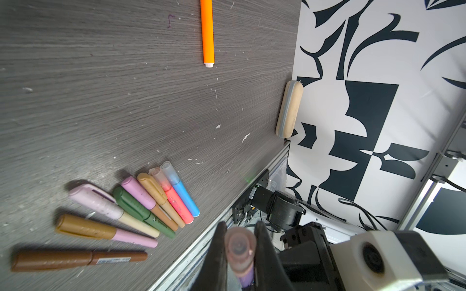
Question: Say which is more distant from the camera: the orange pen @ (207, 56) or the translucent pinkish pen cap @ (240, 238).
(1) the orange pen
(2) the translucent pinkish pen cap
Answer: 1

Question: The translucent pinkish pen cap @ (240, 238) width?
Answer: 1.2 cm

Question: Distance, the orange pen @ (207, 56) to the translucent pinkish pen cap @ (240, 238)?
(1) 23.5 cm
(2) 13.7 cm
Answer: 1

